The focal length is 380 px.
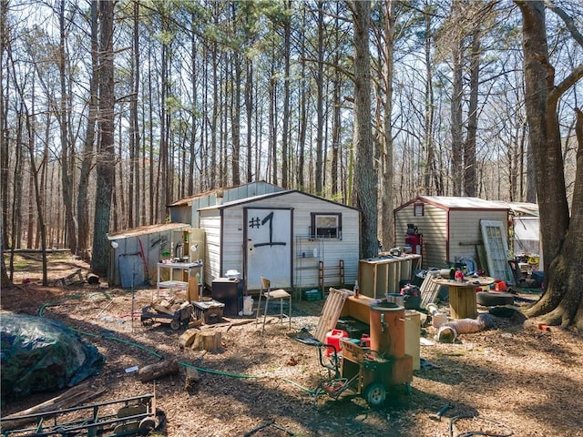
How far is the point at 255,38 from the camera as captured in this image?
17375 millimetres

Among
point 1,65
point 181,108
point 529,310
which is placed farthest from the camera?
point 181,108

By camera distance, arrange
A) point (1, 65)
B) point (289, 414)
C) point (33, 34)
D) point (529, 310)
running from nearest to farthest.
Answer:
point (289, 414), point (529, 310), point (1, 65), point (33, 34)

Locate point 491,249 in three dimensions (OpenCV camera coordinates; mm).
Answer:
(6348, 998, 11984)

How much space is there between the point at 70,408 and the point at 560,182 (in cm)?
833

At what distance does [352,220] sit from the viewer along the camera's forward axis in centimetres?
998

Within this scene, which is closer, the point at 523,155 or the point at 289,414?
the point at 289,414

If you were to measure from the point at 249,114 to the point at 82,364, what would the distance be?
16992 mm

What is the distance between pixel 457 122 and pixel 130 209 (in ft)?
58.5

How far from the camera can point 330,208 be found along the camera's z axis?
31.8 feet

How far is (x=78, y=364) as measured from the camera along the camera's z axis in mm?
4367

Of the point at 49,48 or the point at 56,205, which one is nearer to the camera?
the point at 49,48

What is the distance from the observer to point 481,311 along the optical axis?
311 inches

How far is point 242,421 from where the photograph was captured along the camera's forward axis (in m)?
3.56

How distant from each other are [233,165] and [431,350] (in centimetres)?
1652

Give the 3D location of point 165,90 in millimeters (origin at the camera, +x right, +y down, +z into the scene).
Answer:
(-7170, -7273, 21453)

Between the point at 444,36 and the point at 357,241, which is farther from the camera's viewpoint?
the point at 357,241

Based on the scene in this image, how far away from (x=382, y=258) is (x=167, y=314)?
5723 millimetres

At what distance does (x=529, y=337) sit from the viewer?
241 inches

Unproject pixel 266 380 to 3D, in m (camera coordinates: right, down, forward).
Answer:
(-0.30, 1.92, 4.48)

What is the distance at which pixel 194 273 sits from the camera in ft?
30.7

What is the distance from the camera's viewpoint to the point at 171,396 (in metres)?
4.05

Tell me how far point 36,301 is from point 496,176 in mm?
38519
